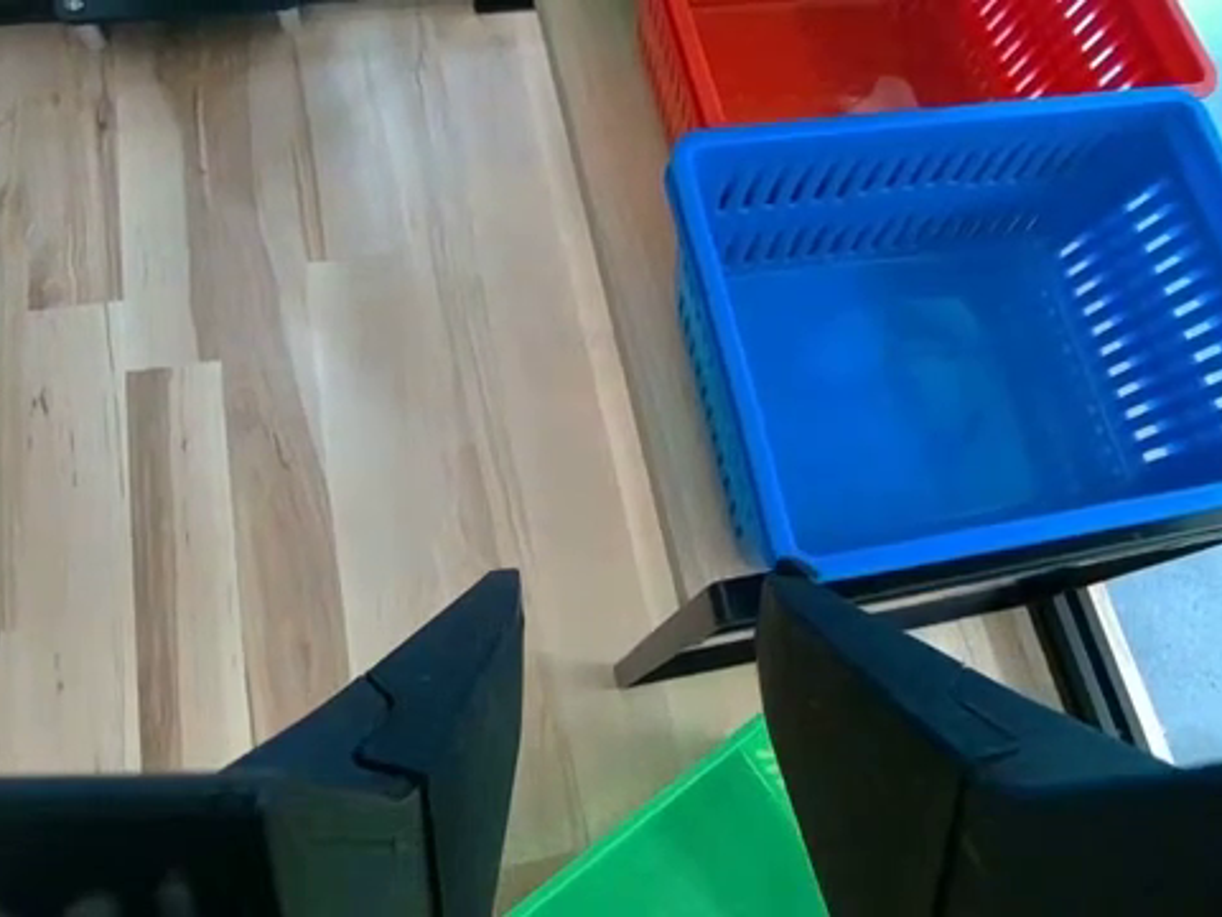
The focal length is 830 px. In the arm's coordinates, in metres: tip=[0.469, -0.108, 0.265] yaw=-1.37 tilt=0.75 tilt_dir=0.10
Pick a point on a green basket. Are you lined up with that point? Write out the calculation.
Green basket: at (701, 857)
Going straight down, the gripper lands at: (542, 735)
Gap right in the image ≈ 0.069 m
Gap up in the image ≈ -0.049 m
Image right, in the arm's axes = (cos(yaw), sin(yaw)) = (cos(-1.37), sin(-1.37)) = (0.199, -0.980)
Image up, in the arm's axes = (-sin(yaw), cos(yaw)) = (0.980, 0.199)
Move = gap right · image right + gap up · image up = 0.069 · (0.199, -0.980) + (-0.049) · (0.980, 0.199) = (-0.034, -0.077) m
Goal = tip + move = (0.469, -0.108) + (-0.034, -0.077) = (0.435, -0.185) m
Length of the move = √((-0.034)² + (-0.077)²) = 0.084 m
Lined up (within 0.02 m)? 0.084 ≥ 0.02, so no
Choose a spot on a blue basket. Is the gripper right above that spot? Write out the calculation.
Blue basket: at (1014, 368)
Going straight down, the gripper lands at: (542, 735)
Gap right in the image ≈ 0.220 m
Gap up in the image ≈ 0.164 m
Image right, in the arm's axes = (cos(yaw), sin(yaw)) = (cos(-1.37), sin(-1.37)) = (0.199, -0.980)
Image up, in the arm's axes = (-sin(yaw), cos(yaw)) = (0.980, 0.199)
Move = gap right · image right + gap up · image up = 0.220 · (0.199, -0.980) + 0.164 · (0.980, 0.199) = (0.205, -0.183) m
Goal = tip + move = (0.469, -0.108) + (0.205, -0.183) = (0.674, -0.291) m
Length of the move = √(0.205² + (-0.183)²) = 0.275 m
Lined up (within 0.02 m)? 0.275 ≥ 0.02, so no
